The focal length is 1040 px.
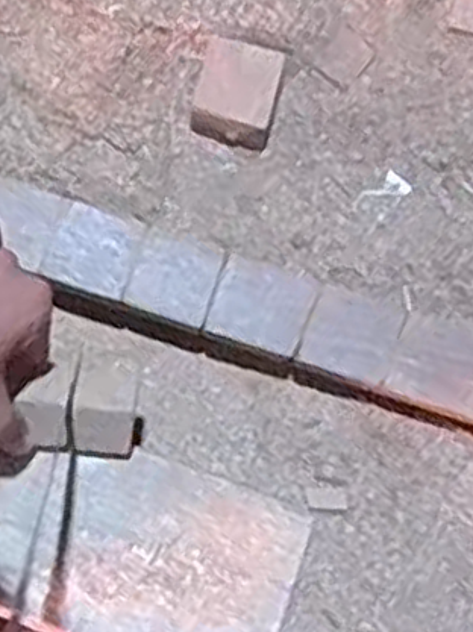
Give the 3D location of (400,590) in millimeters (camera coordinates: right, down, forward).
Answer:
(100, 167, 632)

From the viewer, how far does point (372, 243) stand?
0.672 meters

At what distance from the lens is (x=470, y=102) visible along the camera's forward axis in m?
0.702

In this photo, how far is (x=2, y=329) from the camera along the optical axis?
19.58 inches

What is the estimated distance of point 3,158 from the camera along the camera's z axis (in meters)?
0.665

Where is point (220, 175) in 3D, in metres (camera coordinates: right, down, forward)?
(-0.011, -0.093, 0.684)

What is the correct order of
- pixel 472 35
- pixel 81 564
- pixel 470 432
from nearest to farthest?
pixel 81 564
pixel 470 432
pixel 472 35

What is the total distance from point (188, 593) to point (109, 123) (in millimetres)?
309

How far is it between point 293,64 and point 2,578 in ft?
1.243

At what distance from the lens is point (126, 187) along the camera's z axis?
0.679m

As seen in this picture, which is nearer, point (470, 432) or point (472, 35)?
point (470, 432)

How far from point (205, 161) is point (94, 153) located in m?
0.073

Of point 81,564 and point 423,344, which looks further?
point 423,344

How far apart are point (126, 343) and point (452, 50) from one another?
0.297 meters

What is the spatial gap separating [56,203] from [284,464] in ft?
0.700

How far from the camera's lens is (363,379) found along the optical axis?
2.062ft

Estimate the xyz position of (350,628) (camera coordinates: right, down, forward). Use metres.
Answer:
(0.069, 0.189, 0.626)

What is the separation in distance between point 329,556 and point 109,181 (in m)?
0.278

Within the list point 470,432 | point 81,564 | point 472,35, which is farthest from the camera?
point 472,35

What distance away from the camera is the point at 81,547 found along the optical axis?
0.576 metres

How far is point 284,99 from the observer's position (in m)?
0.694

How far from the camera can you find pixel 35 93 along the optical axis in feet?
2.260
